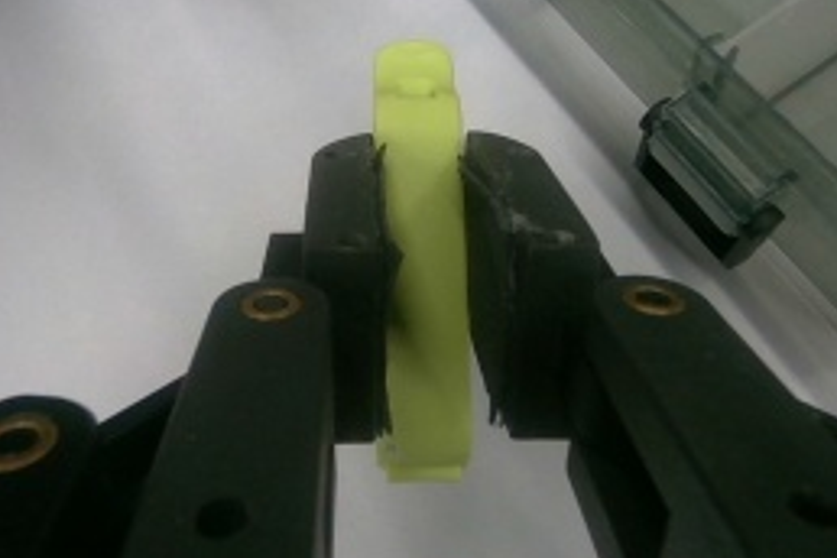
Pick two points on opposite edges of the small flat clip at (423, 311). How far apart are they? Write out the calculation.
Physical size ≈ 6.2 cm
Endpoints: (421, 40), (425, 481)
Size in the image = sqrt((425 - 421)^2 + (481 - 40)^2) = 441 px
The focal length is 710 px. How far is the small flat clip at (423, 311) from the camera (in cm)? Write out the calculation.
Distance from the camera = focal length * physical size / size in the image = 710 * 6.2 / 441 = 10.0 cm
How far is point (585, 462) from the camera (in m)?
0.074
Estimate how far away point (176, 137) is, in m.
0.180
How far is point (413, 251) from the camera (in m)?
0.092
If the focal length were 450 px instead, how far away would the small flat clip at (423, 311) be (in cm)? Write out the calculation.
Distance from the camera = focal length * physical size / size in the image = 450 * 6.2 / 441 = 6.3 cm
